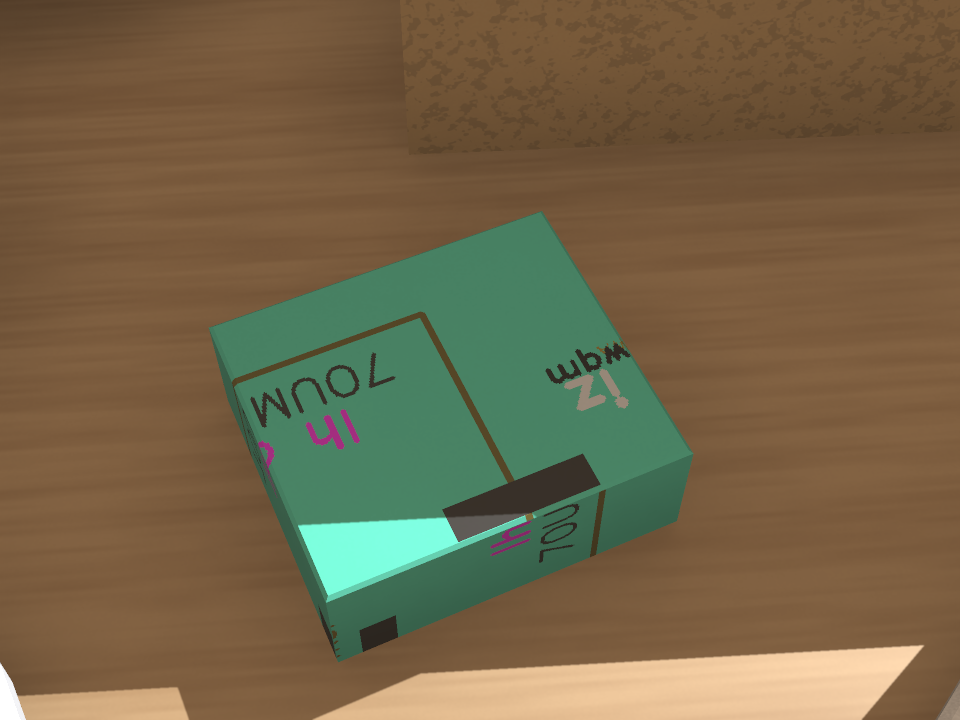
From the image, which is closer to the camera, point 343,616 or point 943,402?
point 343,616

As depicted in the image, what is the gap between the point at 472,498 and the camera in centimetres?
27.4

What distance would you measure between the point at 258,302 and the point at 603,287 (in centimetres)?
8.2

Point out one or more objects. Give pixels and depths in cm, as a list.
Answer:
- box (448, 430): 28.2 cm

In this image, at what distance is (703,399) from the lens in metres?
0.322

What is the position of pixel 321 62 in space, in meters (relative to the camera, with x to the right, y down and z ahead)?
(-0.043, -0.080, 0.383)

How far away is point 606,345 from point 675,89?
88 mm

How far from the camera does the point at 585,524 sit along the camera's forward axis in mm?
285

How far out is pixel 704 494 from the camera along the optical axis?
308 millimetres

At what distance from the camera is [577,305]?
11.81 inches

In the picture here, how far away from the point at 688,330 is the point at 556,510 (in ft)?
0.253

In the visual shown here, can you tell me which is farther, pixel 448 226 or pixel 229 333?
pixel 448 226

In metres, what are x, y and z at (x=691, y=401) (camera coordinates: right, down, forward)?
(0.048, 0.009, 0.322)

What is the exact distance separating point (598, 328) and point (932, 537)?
0.276 ft

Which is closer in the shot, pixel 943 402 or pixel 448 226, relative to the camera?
pixel 943 402

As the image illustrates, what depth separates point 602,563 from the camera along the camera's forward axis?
0.299 meters

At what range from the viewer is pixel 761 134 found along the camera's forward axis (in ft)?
1.199

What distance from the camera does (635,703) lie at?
0.924 ft
